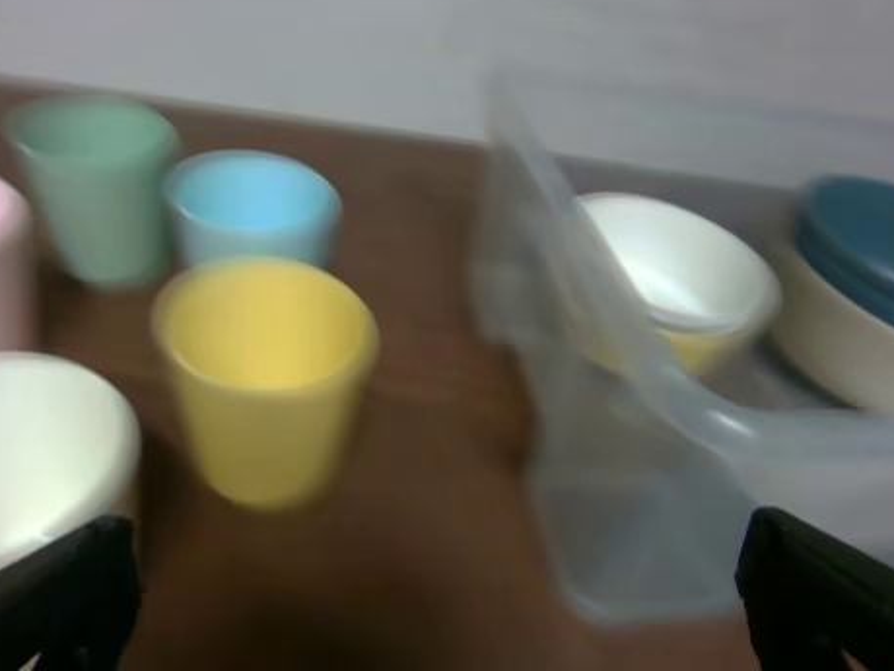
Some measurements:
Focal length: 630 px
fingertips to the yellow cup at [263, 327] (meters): 0.196
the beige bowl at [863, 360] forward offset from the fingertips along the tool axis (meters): 0.225
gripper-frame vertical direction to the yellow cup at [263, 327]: down
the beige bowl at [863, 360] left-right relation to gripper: right
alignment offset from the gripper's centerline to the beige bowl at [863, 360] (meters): right 0.237, down 0.095
